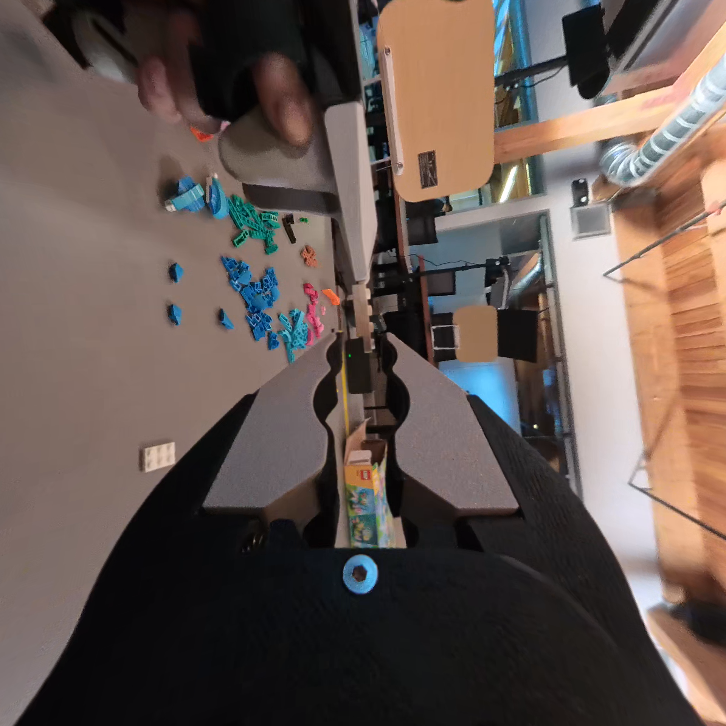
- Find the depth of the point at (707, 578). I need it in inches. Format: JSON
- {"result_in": 126.1}
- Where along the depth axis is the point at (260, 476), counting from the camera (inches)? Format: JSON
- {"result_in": 2.8}
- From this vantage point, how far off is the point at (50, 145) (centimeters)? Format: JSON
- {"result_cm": 17.4}
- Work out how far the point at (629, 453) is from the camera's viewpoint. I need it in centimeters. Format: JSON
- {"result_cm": 348.7}
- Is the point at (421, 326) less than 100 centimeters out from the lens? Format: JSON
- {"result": false}
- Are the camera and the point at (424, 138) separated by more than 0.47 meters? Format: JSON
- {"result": true}
